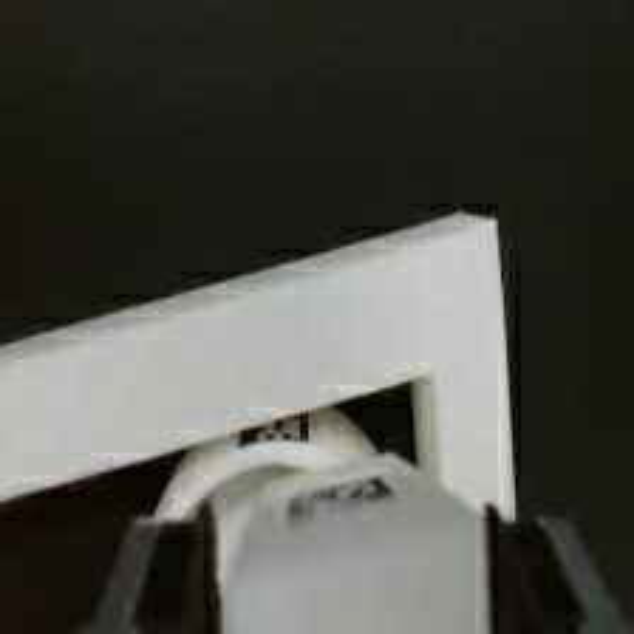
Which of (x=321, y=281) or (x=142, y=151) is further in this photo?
(x=142, y=151)

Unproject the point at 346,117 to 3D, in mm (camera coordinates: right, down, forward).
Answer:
(8, -35, 141)

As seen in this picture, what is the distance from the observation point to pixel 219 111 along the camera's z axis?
0.140m

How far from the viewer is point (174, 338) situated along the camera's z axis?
0.116 metres

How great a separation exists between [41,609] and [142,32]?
0.374ft

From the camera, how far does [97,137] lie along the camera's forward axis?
13.9 cm

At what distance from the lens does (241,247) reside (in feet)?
0.472

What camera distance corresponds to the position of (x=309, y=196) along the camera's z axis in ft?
0.470

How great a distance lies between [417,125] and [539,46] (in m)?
0.041

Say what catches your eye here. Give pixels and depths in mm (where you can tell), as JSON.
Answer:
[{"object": "white angled bar", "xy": [312, 326], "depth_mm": 117}, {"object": "leg", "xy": [341, 553]}]

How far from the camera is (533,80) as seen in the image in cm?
14.3

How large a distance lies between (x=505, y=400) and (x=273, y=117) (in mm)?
83

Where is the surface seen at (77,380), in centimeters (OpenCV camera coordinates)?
(-6.3, 1.0, 11.6)

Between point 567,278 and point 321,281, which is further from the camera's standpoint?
point 567,278

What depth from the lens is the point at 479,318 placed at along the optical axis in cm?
11.9

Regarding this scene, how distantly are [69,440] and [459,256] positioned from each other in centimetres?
10.5

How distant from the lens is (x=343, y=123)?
14.2cm
